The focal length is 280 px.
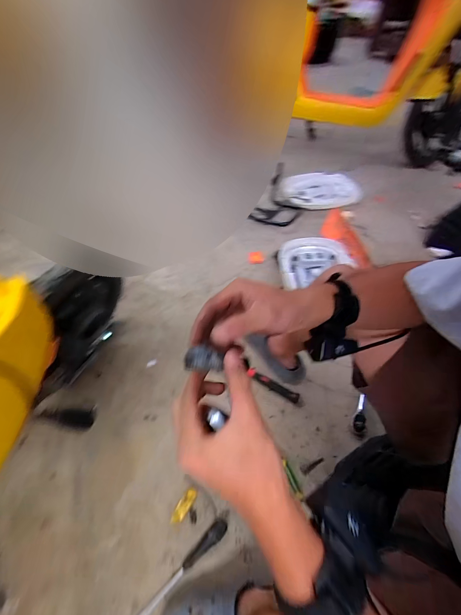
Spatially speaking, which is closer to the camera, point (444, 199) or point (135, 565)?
point (135, 565)

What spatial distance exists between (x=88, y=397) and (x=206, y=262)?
1.979 ft

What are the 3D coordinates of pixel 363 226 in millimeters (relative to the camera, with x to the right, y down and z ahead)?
(598, -364, 1241)

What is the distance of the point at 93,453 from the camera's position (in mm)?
684

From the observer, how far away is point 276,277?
3.544 feet

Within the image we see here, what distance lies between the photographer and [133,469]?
26.78 inches

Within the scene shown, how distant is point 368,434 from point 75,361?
2.472ft

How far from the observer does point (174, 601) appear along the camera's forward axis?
515 mm

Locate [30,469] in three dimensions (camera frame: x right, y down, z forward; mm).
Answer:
(-467, 377, 644)

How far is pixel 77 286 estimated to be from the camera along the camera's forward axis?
64.4cm

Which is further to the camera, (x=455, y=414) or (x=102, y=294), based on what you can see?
(x=102, y=294)

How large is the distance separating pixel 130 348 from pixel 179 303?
8.90 inches

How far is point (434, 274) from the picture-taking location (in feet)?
1.083

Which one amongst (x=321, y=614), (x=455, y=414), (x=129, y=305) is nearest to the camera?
(x=321, y=614)

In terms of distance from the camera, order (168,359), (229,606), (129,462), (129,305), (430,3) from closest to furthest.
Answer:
(229,606)
(129,462)
(168,359)
(129,305)
(430,3)

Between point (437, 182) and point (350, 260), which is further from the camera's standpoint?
point (437, 182)

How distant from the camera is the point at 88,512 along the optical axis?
0.629 m

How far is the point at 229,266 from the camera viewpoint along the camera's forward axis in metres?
1.080

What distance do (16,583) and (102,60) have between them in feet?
4.436

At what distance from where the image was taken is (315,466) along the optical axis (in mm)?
679

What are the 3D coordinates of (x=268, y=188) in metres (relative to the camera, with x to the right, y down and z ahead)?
(0.182, -0.578, 1.340)

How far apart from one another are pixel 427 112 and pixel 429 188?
0.444m

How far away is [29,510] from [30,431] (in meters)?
0.166
